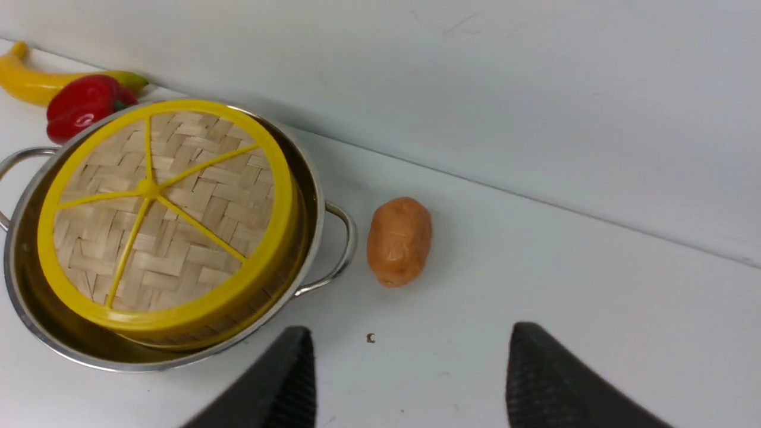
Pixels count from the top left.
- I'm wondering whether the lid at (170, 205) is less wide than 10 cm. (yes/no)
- no
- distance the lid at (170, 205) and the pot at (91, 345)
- About 13.3 cm, straight-line.
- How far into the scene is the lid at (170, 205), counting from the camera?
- Roughly 45.7 cm.
